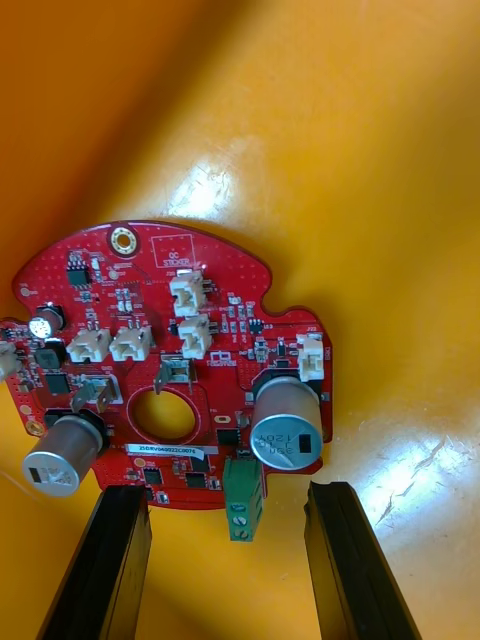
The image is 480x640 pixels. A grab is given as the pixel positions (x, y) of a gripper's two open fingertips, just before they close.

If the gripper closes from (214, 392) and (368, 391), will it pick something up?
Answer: Yes

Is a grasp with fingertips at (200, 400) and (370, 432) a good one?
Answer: Yes

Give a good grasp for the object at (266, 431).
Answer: [[209, 383], [369, 394]]

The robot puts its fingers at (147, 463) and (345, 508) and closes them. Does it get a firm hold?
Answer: Yes

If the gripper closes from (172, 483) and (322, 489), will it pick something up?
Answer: Yes

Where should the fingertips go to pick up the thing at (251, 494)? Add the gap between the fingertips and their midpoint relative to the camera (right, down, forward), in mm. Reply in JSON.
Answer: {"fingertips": [[187, 484], [303, 494]], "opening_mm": 33, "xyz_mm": [4, 51, 111]}

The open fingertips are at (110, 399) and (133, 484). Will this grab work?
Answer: No

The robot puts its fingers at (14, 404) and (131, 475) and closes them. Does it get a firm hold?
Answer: Yes

